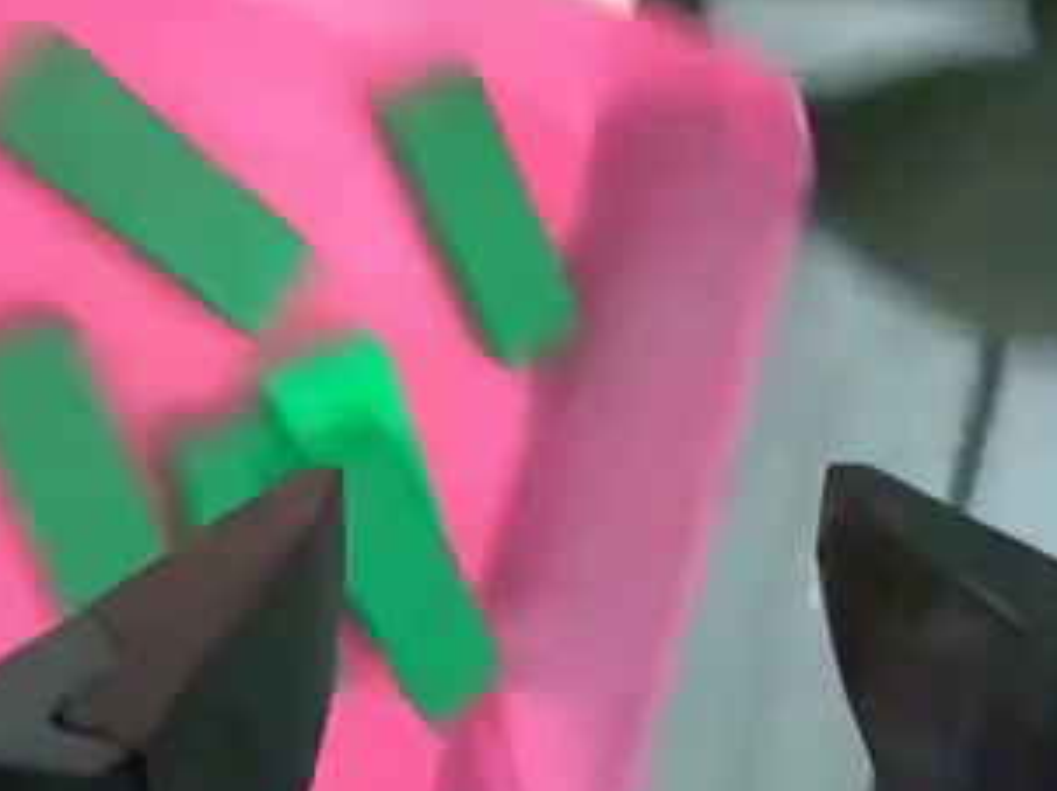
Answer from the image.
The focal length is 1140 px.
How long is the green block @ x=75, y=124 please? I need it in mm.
The actual length of the green block @ x=75, y=124 is close to 72 millimetres.
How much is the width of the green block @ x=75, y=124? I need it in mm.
Width-wise, the green block @ x=75, y=124 comes in at 23 millimetres.
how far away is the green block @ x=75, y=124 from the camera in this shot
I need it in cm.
Looking through the camera, the green block @ x=75, y=124 is about 22.0 centimetres away.
